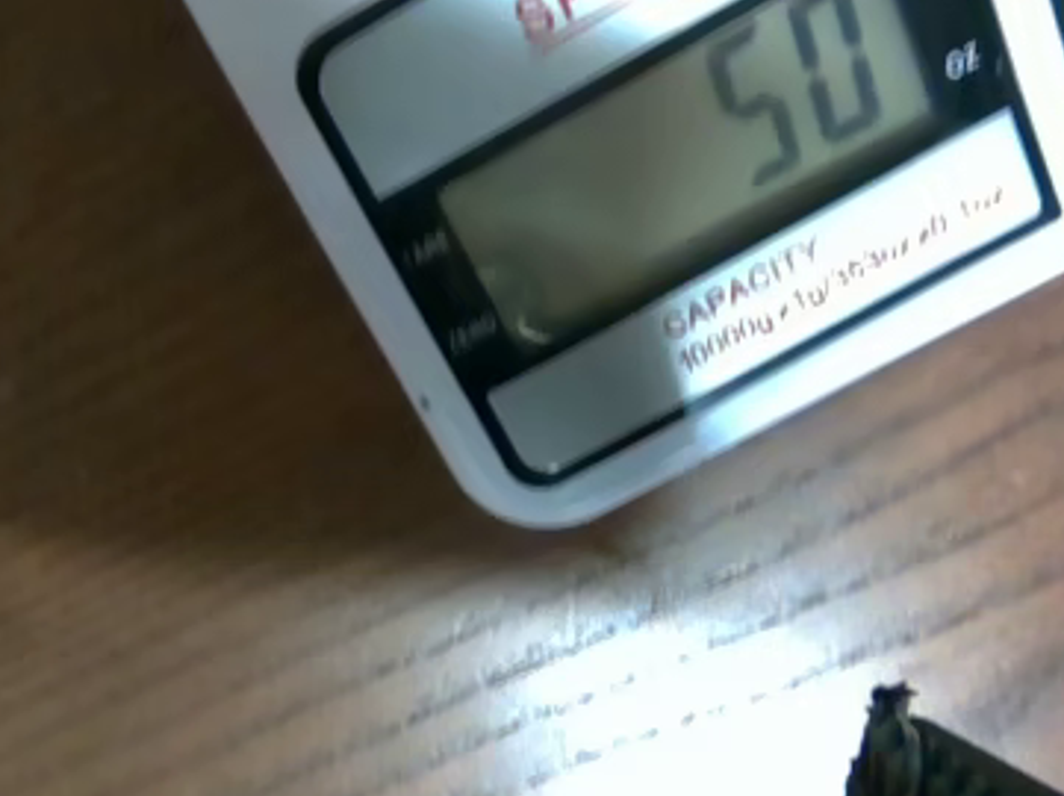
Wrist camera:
est. length of the display at pixel (705, 151) (inches) = 2
